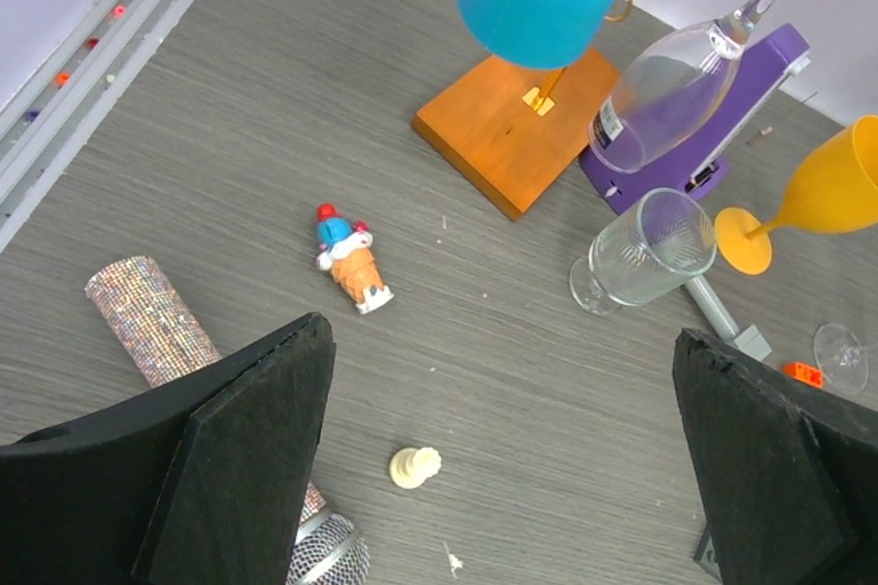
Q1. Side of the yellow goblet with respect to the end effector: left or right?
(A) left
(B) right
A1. (B)

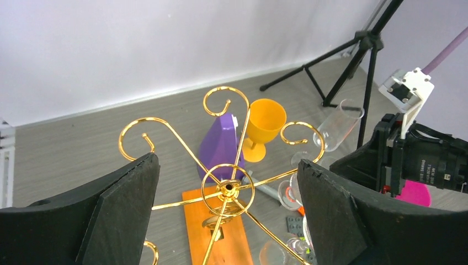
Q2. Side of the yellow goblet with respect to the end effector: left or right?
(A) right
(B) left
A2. (A)

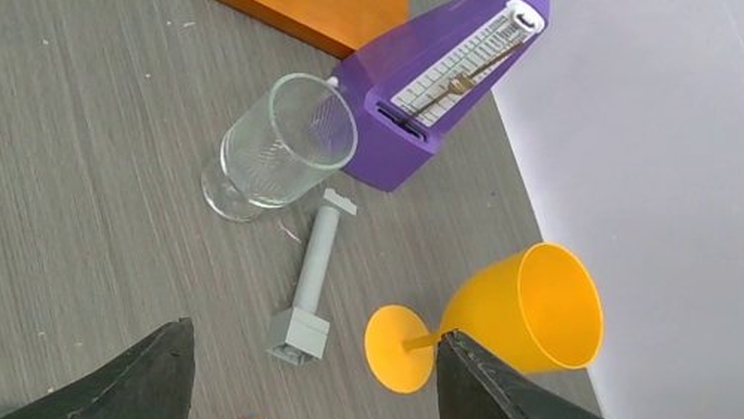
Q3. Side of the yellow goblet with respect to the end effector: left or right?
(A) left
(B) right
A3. (B)

